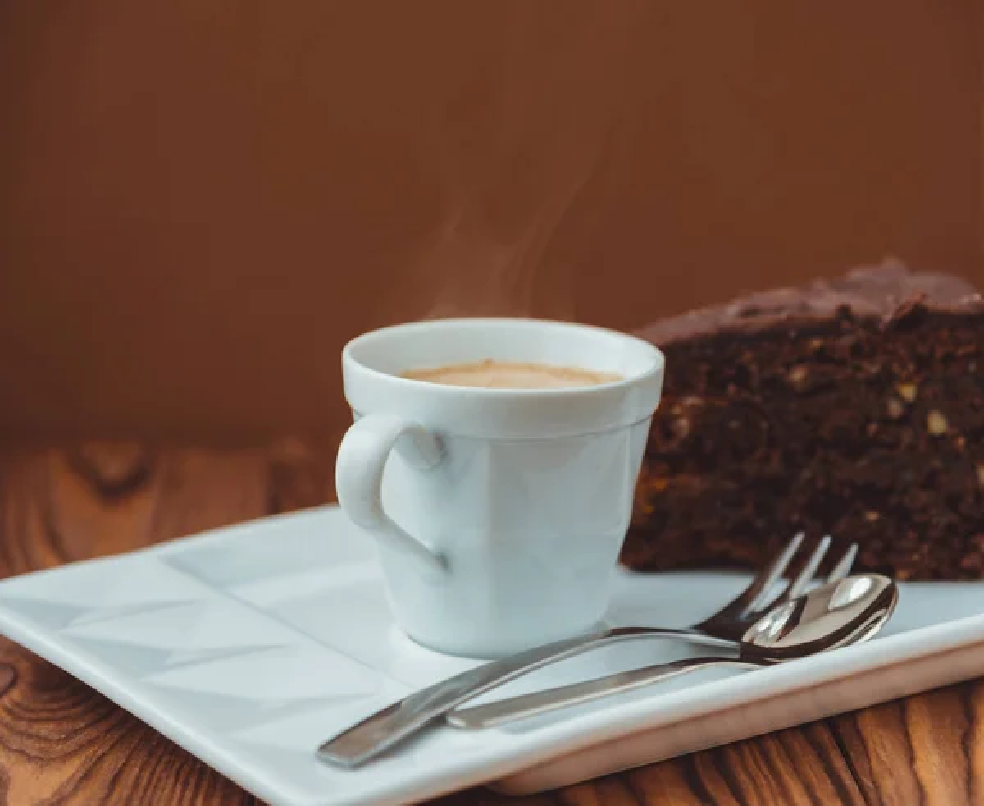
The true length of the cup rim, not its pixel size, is 73 mm.
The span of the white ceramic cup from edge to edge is 74 mm.
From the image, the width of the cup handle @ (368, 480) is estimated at 23 mm.
